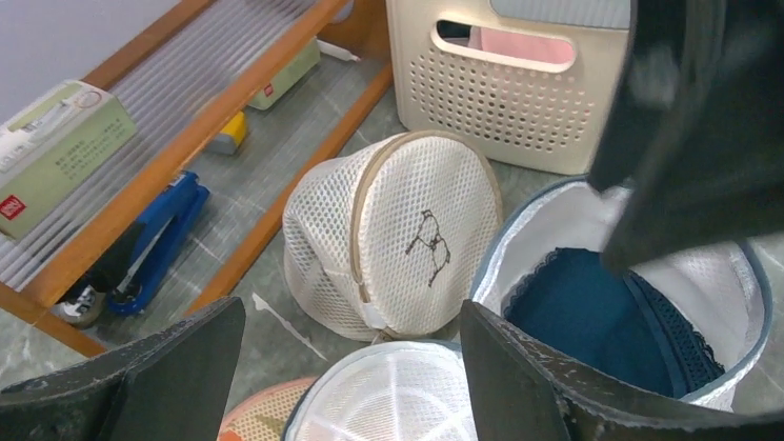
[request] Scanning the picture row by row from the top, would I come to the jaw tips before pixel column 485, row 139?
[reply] no
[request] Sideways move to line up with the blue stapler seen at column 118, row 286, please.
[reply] left: 21.5 centimetres
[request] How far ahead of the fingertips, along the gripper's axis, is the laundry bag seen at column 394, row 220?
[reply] around 13.5 centimetres
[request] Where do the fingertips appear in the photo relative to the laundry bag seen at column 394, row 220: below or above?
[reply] below
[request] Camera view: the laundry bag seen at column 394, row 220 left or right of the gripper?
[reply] right
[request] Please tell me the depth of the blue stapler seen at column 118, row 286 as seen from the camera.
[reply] around 39.5 centimetres
